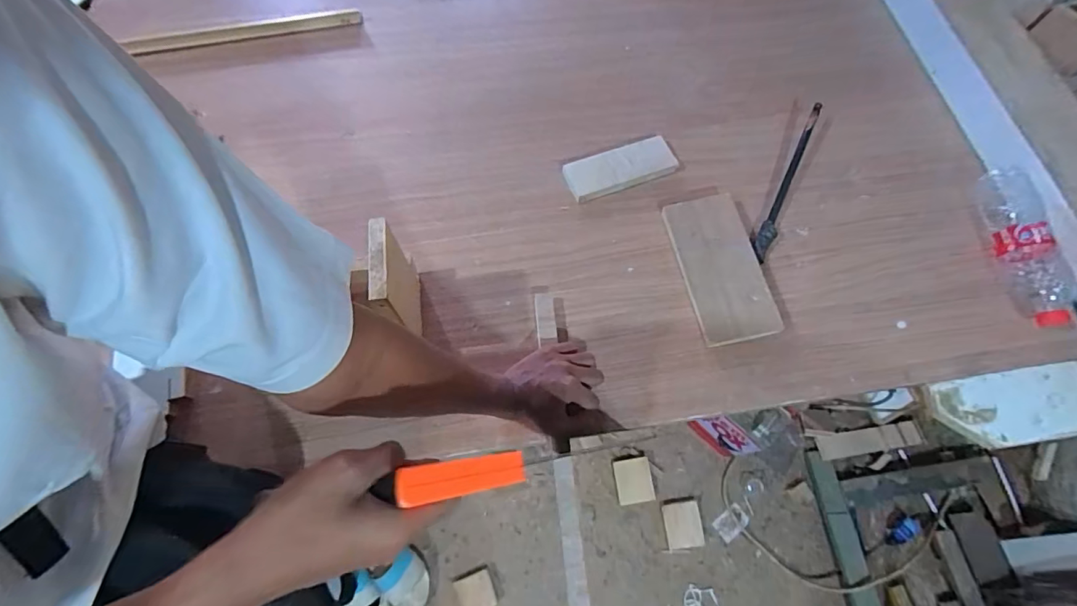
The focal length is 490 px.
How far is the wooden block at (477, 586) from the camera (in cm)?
117.3
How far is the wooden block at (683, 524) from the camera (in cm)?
123.5
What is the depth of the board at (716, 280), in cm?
66.2
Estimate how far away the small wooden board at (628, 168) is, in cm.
73.0
